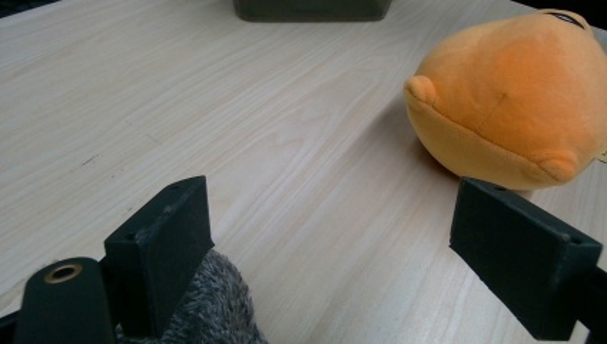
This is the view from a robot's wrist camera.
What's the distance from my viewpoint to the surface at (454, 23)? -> 413 mm
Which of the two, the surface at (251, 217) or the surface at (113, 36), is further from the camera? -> the surface at (113, 36)
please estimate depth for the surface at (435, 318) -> 180 mm
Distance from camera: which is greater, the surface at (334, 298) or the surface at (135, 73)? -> the surface at (135, 73)
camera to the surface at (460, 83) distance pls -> 193 mm
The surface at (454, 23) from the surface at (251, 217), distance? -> 386 mm
